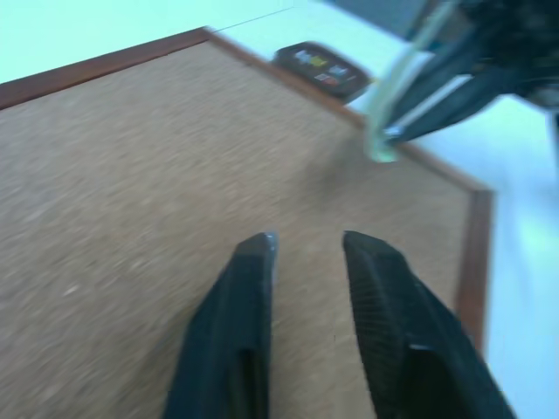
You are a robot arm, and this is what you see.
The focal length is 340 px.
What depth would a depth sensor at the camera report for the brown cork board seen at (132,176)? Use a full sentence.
The brown cork board seen at (132,176) has a depth from the camera of 179 mm.
